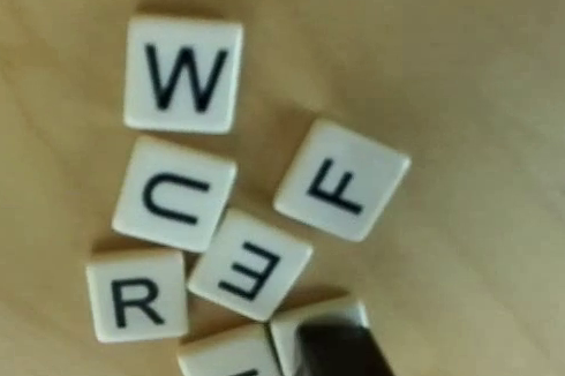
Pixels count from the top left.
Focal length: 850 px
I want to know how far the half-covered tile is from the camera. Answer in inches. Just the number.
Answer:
6.6
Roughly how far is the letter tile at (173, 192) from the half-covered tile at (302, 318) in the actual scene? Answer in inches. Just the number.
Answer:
1.5
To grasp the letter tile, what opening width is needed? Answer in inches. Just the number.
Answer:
0.7
